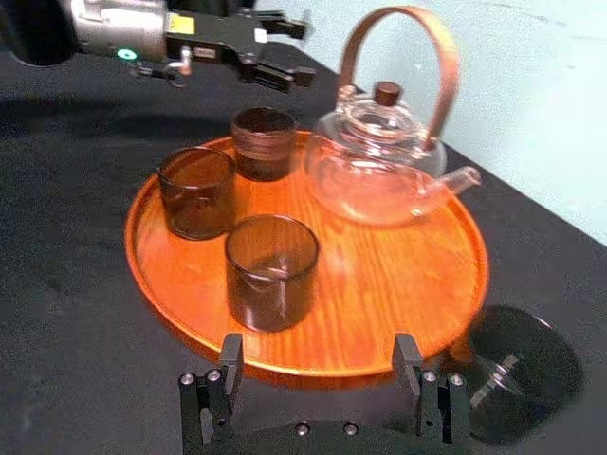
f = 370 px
**Question:** How far is the spot at (267, 72) located from the spot at (582, 328)?
A: 25.4 cm B: 36.4 cm C: 52.2 cm
**Answer:** B

**Question:** How far is the spot at (343, 103) from where the picture was taken?
A: 37.6 cm B: 20.3 cm C: 10.9 cm
**Answer:** A

**Question:** Please tell me whether the spot at (507, 344) or the spot at (140, 249) is farther from the camera.
A: the spot at (507, 344) B: the spot at (140, 249)
**Answer:** B

**Question:** From the camera, how far is the spot at (267, 72)?
A: 70.8 cm B: 37.1 cm C: 19.5 cm
**Answer:** B

**Question:** Find the distance between the spot at (542, 414) and the camera.
A: 20.3 cm B: 12.1 cm
**Answer:** A

**Question:** How long would a straight line from the spot at (343, 103) to the spot at (312, 269) be?
A: 9.7 cm B: 20.5 cm
**Answer:** B

**Question:** Out of the spot at (312, 269) and the spot at (582, 328), which is closer in?
A: the spot at (582, 328) B: the spot at (312, 269)
**Answer:** B

